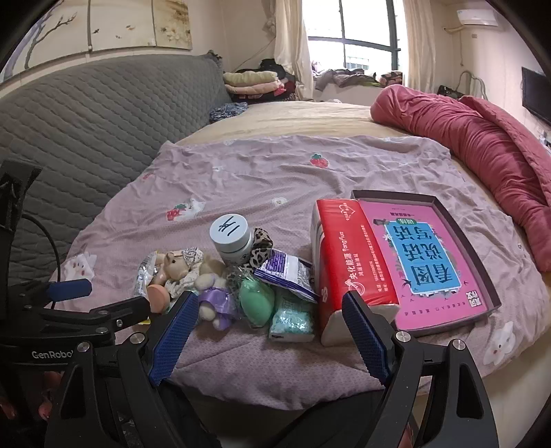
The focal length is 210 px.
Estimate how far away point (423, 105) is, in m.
0.737
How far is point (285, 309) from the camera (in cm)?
23.3
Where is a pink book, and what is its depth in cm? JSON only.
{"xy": [427, 262], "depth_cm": 28.8}
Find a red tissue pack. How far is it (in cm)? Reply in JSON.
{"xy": [341, 262], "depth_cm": 21.2}
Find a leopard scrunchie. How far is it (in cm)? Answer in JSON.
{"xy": [261, 248], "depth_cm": 26.8}
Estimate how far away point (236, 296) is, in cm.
25.4
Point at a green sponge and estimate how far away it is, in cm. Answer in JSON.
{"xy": [256, 299], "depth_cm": 23.0}
